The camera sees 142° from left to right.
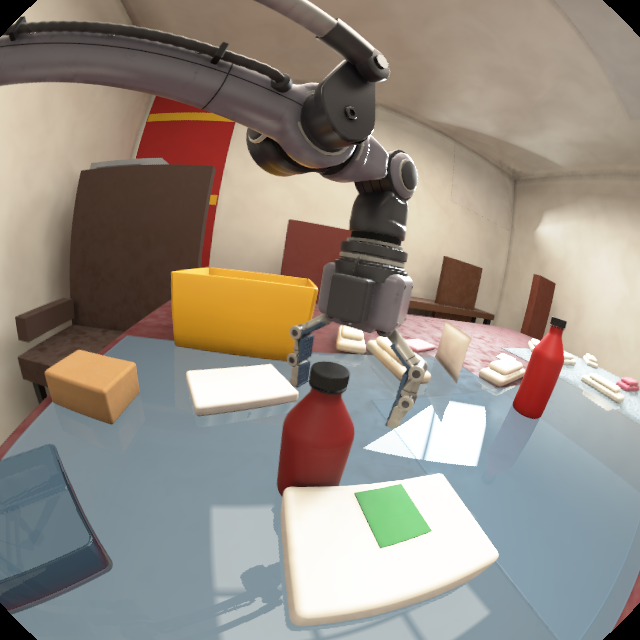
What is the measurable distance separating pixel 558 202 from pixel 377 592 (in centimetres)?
348.3

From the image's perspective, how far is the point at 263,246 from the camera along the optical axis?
77.53 inches

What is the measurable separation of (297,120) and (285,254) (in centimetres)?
161.5

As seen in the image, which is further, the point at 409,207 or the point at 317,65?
the point at 409,207

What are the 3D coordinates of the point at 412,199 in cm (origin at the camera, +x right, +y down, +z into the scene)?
(87.4, -113.9, 214.3)

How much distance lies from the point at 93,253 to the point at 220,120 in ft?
4.972

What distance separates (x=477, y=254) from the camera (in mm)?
2490

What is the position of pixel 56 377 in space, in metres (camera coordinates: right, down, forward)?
(-0.384, 0.084, 0.226)

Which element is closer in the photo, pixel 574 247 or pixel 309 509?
pixel 309 509

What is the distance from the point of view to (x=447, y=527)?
0.158 m

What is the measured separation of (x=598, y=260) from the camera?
1396 millimetres

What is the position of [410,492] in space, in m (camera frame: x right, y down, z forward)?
(0.090, 0.171, 0.205)

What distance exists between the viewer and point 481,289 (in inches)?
103.73

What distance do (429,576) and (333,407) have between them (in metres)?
0.170

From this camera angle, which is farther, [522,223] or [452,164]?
[522,223]

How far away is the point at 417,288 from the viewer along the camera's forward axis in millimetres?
2408

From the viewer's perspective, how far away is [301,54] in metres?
1.189

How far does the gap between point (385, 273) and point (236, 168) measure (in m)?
2.057

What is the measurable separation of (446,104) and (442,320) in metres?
1.894

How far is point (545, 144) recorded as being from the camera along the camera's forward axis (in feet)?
4.406

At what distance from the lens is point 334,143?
124mm

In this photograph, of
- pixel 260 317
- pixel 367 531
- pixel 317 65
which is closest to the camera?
pixel 367 531

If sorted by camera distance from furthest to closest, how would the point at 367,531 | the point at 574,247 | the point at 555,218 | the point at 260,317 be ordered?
1. the point at 555,218
2. the point at 574,247
3. the point at 260,317
4. the point at 367,531
